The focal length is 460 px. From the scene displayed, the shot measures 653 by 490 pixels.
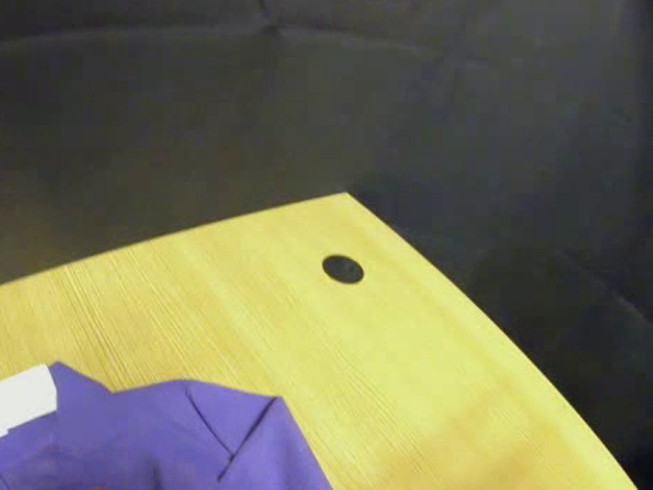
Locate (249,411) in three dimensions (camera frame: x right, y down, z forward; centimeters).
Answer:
(-6.7, 17.5, 38.5)

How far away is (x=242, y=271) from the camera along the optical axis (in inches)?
20.63

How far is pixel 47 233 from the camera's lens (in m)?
0.381

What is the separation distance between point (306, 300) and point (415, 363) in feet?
0.517

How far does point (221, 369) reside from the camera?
1.354 ft

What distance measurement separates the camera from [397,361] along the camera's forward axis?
0.508 metres

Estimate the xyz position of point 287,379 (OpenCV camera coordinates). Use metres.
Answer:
(-0.037, 0.156, 0.443)

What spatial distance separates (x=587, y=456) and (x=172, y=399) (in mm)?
517

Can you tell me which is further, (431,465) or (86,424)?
(431,465)

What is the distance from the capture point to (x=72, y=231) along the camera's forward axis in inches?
15.81

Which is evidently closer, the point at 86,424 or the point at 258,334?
the point at 86,424

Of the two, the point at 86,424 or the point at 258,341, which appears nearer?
the point at 86,424

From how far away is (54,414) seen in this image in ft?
0.926

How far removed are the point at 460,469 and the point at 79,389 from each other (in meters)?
0.388

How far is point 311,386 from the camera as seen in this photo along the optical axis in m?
0.446

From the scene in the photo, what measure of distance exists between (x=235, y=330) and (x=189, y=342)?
0.056 metres

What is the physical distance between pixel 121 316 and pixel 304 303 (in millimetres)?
215

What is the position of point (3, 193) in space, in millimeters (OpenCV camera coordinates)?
(-266, -63, 310)

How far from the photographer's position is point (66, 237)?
0.401m

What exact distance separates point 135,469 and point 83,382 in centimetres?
9.5

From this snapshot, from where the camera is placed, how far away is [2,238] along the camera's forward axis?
349mm
